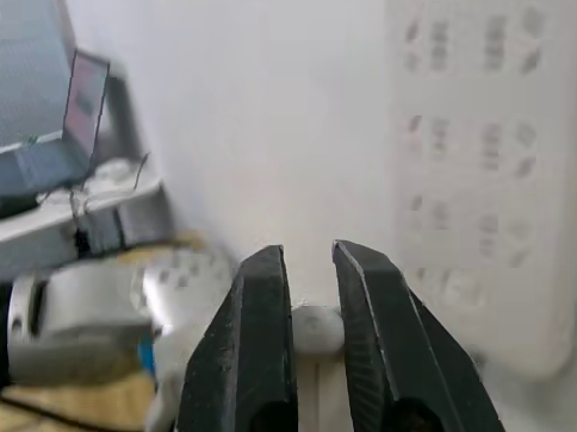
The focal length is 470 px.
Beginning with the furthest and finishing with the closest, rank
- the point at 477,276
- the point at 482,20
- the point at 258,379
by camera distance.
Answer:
the point at 477,276 > the point at 482,20 > the point at 258,379

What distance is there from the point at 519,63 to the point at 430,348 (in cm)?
15.2

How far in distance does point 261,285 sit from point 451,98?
0.163m

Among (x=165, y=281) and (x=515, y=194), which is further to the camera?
(x=165, y=281)

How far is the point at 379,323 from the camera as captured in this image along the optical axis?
0.071 meters

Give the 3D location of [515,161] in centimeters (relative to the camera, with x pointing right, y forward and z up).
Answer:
(9.4, 19.6, 2.3)

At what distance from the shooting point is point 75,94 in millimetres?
1110

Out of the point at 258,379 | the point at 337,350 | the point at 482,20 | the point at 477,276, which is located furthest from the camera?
the point at 477,276

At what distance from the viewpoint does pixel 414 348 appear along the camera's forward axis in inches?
2.65

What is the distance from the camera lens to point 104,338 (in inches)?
9.50

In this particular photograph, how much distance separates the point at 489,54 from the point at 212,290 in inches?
6.81

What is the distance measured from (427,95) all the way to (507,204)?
6.0 centimetres

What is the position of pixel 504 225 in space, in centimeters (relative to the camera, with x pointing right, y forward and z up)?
(9.7, 21.1, -0.4)

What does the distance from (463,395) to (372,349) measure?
0.014m

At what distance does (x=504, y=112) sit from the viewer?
0.191 meters

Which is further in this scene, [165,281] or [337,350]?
[165,281]

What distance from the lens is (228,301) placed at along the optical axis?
79mm

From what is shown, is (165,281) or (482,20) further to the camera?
(165,281)

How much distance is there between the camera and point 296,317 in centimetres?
8.9

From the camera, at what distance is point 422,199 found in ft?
0.792

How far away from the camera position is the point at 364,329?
7.5 cm

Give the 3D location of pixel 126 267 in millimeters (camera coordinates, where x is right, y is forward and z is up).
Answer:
(-95, 269, -30)
